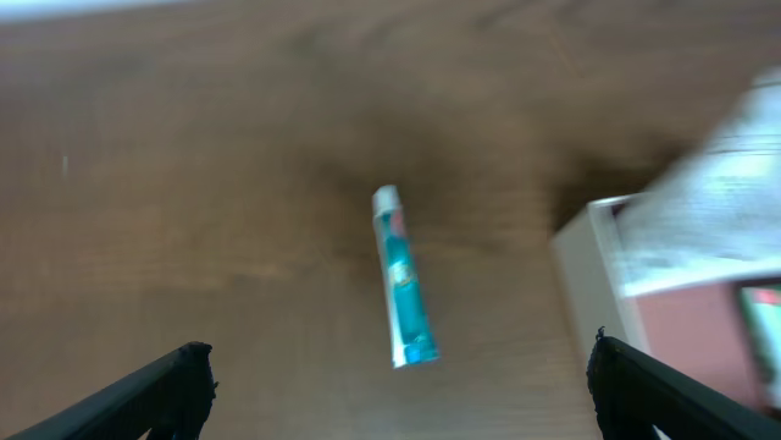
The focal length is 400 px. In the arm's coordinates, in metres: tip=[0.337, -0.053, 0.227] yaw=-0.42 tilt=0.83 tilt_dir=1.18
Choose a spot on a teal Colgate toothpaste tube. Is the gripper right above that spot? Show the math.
Teal Colgate toothpaste tube: at (413, 344)
Where the gripper would land: (398, 370)
Offset right in the picture ~ 0.012 m
Offset up in the picture ~ 0.020 m
Picture right, in the arm's axes = (cos(yaw), sin(yaw)) = (cos(-0.42), sin(-0.42)) = (0.913, -0.408)
Picture up, in the arm's axes = (-sin(yaw), cos(yaw)) = (0.408, 0.913)
Move = offset right * picture right + offset up * picture up = 0.012 * (0.913, -0.408) + 0.020 * (0.408, 0.913) = (0.019, 0.013) m
Goal = tip + move = (0.337, -0.053) + (0.019, 0.013) = (0.356, -0.040) m
Distance to move = sqrt(0.019**2 + 0.013**2) = 0.023 m
Lined up (within 0.02 m)? 0.023 >= 0.02, so no
